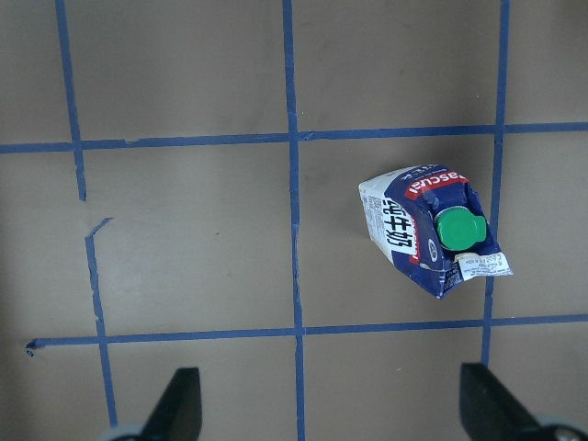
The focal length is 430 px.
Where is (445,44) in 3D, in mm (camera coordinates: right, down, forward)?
(164, -193, 468)

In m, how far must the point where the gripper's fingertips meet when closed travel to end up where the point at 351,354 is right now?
0.400

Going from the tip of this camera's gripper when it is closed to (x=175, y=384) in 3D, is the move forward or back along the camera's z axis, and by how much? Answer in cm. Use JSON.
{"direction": "back", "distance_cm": 2.8}

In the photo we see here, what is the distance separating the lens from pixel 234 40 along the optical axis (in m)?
0.463

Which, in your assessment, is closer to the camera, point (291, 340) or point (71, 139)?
point (71, 139)

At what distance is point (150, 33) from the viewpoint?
1.507 feet

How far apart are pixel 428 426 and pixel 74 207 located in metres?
0.523

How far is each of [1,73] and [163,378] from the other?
0.400 m

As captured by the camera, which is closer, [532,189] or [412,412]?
[532,189]

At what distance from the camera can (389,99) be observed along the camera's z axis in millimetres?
479

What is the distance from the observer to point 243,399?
54.9cm

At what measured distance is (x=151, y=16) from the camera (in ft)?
1.496

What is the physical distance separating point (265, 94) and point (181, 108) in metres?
0.095

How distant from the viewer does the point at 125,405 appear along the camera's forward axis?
54.7 cm

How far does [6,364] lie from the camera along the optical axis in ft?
1.746

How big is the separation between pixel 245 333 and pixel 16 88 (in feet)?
1.252

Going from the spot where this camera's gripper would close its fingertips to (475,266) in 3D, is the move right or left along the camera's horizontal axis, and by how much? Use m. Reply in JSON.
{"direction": "right", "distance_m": 0.120}

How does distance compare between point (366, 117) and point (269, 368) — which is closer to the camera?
point (366, 117)

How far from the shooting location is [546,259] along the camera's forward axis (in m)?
0.521

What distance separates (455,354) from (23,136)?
1.893ft

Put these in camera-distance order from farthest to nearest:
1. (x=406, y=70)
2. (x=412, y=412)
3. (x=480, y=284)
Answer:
1. (x=412, y=412)
2. (x=480, y=284)
3. (x=406, y=70)

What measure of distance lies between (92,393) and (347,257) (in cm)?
36.8

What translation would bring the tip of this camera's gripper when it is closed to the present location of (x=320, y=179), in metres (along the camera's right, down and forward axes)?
(0.016, -0.105, 0.335)

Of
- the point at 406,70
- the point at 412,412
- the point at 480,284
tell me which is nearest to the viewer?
the point at 406,70

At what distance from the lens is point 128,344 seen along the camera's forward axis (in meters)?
0.530

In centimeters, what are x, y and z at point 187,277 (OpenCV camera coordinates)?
(-13.0, 6.9, 51.5)

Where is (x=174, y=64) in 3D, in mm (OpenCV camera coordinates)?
(-133, -170, 466)
